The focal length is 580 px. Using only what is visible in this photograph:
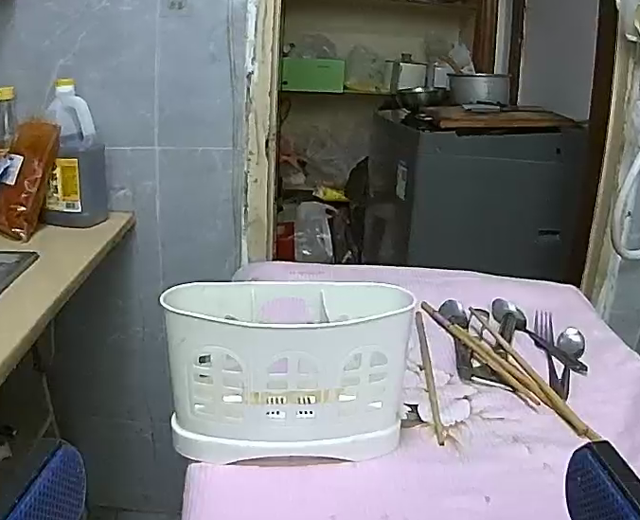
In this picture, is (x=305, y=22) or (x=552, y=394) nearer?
(x=552, y=394)

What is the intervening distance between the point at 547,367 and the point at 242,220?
2.083 ft

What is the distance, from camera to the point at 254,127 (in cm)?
101.2

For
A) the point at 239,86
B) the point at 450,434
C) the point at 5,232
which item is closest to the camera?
the point at 450,434

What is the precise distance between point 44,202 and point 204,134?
1.016ft

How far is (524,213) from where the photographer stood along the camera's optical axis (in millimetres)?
1473

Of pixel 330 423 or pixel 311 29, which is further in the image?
pixel 311 29

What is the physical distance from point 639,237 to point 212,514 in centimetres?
105.0

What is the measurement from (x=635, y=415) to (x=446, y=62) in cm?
186.8

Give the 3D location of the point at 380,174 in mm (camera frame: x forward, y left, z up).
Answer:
(1758, -182, 259)

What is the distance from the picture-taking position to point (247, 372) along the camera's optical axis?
0.409m

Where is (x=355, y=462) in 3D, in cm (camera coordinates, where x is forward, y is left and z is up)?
(44.8, -2.8, -16.2)

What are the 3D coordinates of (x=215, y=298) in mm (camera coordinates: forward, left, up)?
(453, 82, -30)

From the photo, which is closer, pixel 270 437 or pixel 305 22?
pixel 270 437

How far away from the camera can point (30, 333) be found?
60.2 centimetres

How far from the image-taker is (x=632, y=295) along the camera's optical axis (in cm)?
113.2

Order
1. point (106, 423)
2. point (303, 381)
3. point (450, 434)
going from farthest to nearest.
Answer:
1. point (106, 423)
2. point (450, 434)
3. point (303, 381)

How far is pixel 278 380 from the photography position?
0.412 meters

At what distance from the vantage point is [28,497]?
8.4 cm

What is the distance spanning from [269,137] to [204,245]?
23.2 centimetres

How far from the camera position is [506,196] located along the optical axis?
1.450m

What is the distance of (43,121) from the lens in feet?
2.950

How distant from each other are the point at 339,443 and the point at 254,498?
0.263ft
